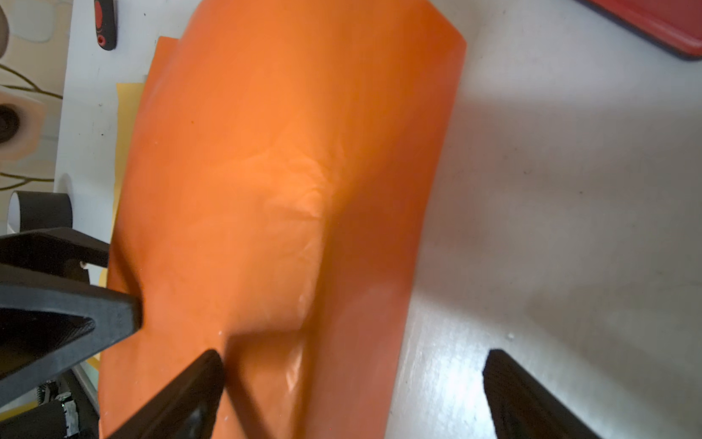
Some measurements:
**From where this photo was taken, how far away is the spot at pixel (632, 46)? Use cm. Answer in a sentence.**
Looking through the camera, the spot at pixel (632, 46) is about 9.7 centimeters away.

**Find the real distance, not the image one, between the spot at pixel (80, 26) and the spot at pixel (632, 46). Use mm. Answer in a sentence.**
As the crow flies, the spot at pixel (80, 26) to the spot at pixel (632, 46) is 631 millimeters.

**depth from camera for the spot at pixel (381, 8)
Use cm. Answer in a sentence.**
The spot at pixel (381, 8) appears at a camera distance of 8.0 centimeters.

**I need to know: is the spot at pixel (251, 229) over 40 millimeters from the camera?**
Yes

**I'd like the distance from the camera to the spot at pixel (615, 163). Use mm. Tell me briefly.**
The depth of the spot at pixel (615, 163) is 101 millimeters.

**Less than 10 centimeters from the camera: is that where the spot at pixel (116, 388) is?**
No

